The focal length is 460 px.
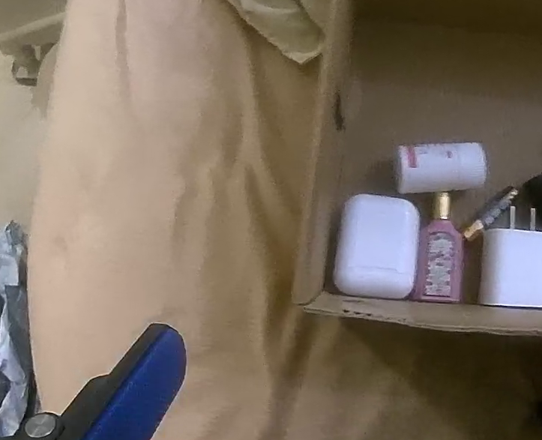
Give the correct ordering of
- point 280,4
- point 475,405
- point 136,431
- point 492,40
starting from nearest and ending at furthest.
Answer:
point 136,431 < point 475,405 < point 492,40 < point 280,4

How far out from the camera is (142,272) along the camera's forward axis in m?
0.265

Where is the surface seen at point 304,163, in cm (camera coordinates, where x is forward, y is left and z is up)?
(27.6, -2.0, 3.4)

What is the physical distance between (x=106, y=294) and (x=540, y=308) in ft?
0.808

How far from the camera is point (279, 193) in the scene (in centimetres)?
27.1

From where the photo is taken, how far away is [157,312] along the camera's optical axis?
0.841ft

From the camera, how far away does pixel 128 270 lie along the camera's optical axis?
26.7 cm

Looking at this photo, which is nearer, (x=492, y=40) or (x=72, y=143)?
(x=492, y=40)

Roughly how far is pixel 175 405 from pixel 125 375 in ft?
0.524

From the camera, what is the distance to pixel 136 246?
27.2 cm

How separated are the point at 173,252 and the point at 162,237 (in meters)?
0.012

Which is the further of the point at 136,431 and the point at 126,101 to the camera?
the point at 126,101

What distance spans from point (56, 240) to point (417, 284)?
227 millimetres

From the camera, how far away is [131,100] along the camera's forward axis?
0.309 m

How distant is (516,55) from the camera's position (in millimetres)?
256

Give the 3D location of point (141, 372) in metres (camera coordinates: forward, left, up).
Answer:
(0.096, 0.030, -0.033)

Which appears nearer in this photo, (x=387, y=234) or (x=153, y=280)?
(x=387, y=234)

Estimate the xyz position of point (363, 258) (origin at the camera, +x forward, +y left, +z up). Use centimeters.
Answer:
(23.7, -4.8, -2.0)

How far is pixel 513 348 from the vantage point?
0.731ft

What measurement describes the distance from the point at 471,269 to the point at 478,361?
5.3cm

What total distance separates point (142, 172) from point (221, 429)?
0.160 m

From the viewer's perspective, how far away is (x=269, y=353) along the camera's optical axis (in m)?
0.240

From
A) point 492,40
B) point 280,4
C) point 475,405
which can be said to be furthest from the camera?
point 280,4
